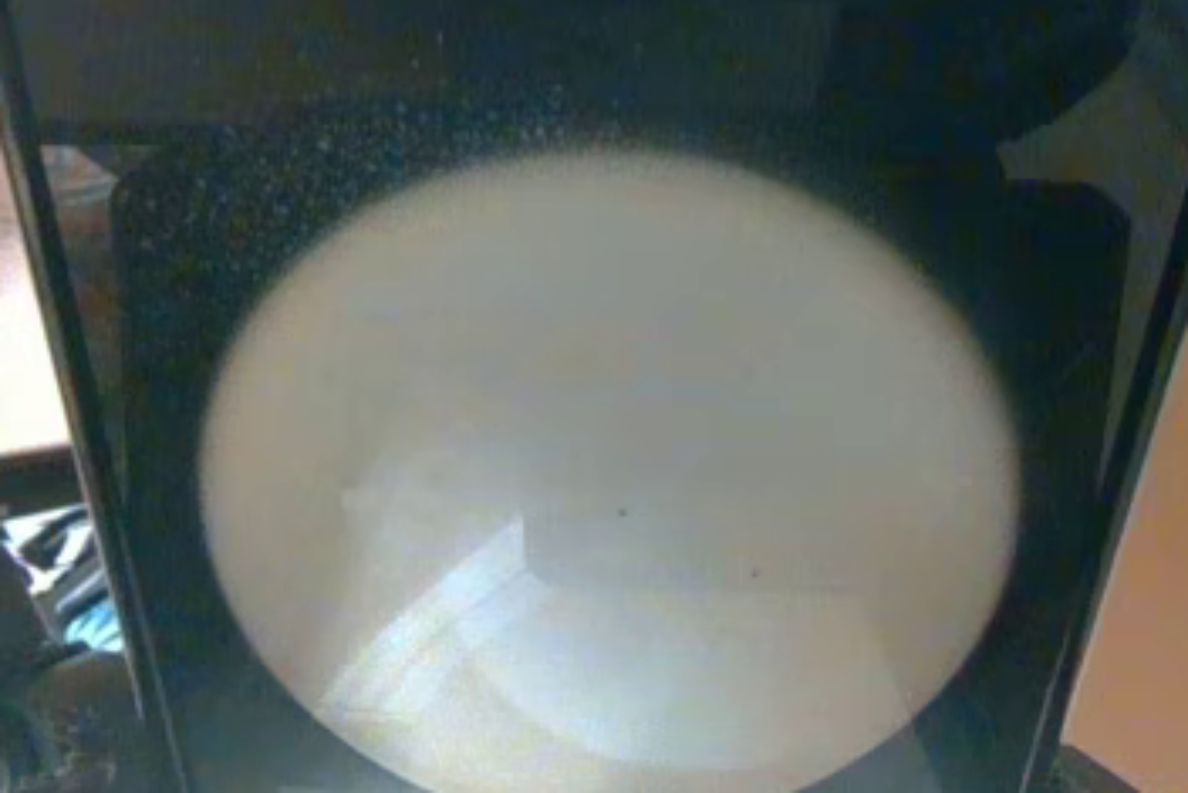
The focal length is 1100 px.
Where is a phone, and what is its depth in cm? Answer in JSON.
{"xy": [622, 153], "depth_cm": 6.7}
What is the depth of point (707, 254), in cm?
7.0
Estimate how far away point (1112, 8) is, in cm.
6.2
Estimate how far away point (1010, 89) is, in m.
0.065
